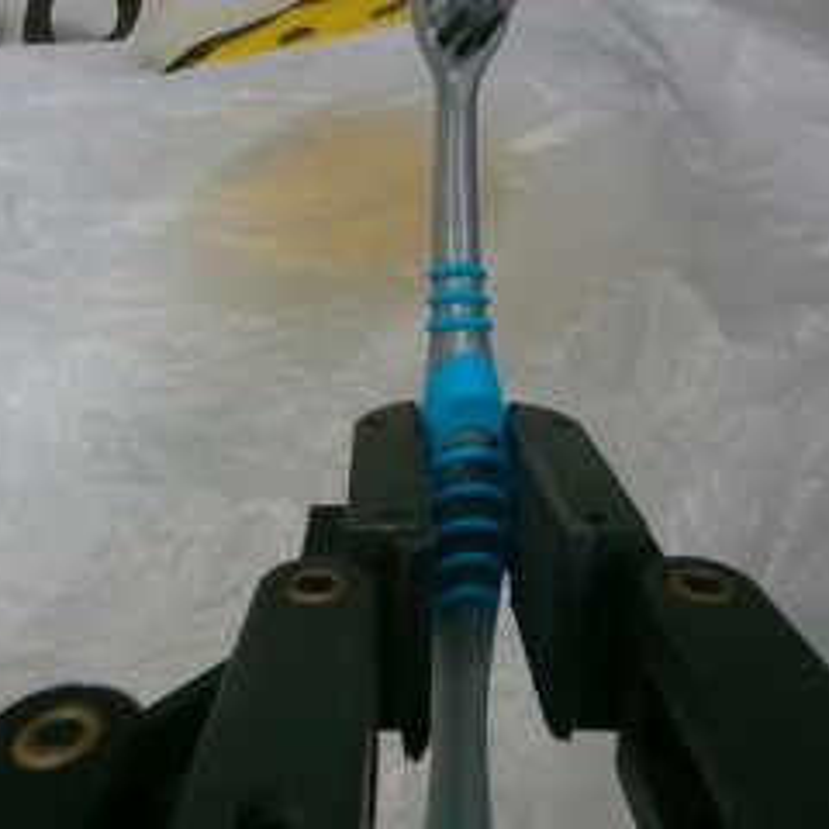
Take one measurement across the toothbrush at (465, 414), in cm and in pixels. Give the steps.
Actual size ≈ 1.2 cm
Edge pixels: (423, 414), (502, 414)
Apparent size = 502 - 423 = 79 px
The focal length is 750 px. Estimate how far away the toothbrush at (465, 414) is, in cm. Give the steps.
Depth = focal length · actual size / apparent size = 750 · 1.2 / 79 = 11.4 cm
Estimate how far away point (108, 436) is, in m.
0.218
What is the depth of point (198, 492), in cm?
21.1
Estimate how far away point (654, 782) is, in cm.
6.5
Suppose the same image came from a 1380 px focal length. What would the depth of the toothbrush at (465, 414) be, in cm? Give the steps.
Depth = focal length · actual size / apparent size = 1380 · 1.2 / 79 = 21.0 cm
